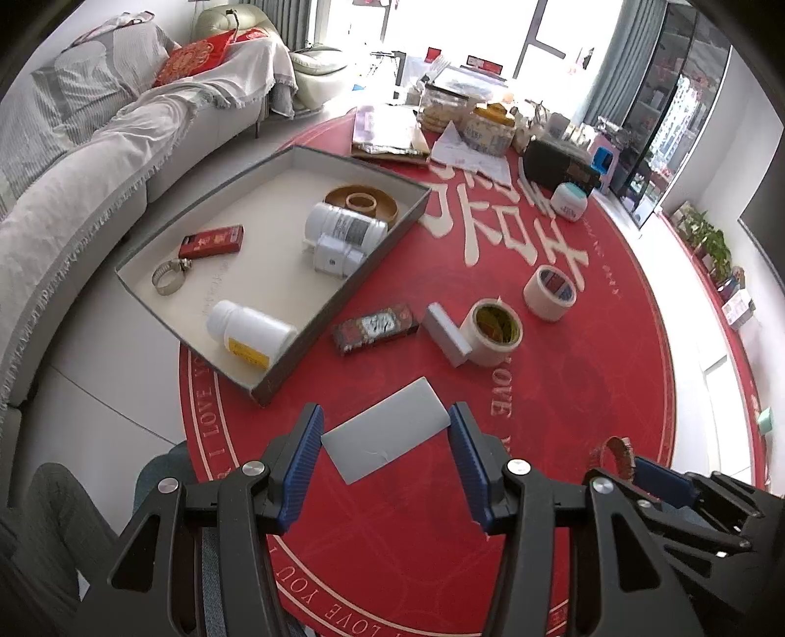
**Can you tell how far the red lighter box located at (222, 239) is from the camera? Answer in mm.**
257 mm.

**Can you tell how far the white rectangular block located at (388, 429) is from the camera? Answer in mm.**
116 mm.

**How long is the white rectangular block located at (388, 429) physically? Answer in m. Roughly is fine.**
0.05 m.

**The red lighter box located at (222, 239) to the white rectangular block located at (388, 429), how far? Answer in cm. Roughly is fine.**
25 cm.

